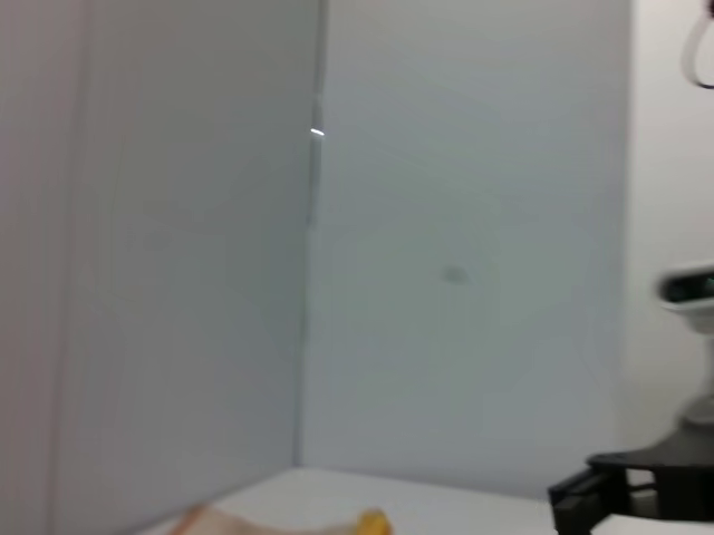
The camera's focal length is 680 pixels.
camera range to the surface at (404, 378): 88.7 cm
camera range to the surface at (325, 174): 93.5 cm
the surface at (602, 107) z-depth: 83.0 cm
point-to-point distance the surface at (404, 378)–the surface at (317, 287): 17.1 cm
